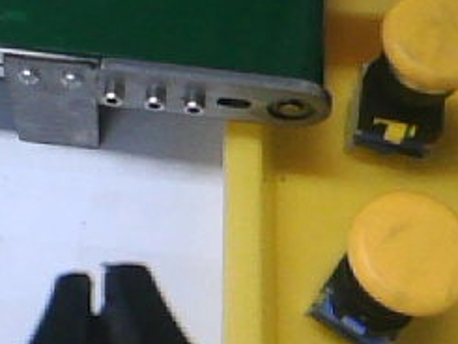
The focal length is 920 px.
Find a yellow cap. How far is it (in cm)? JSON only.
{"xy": [410, 251], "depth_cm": 27.7}
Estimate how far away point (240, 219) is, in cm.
32.9
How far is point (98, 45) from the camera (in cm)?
31.7
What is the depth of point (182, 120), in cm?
38.4
